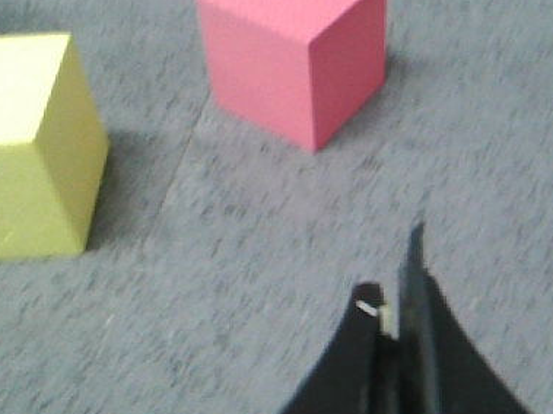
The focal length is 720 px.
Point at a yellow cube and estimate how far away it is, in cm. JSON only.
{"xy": [13, 137], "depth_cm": 24.1}
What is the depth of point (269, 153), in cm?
32.5
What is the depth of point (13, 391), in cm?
24.3
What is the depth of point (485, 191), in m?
0.312
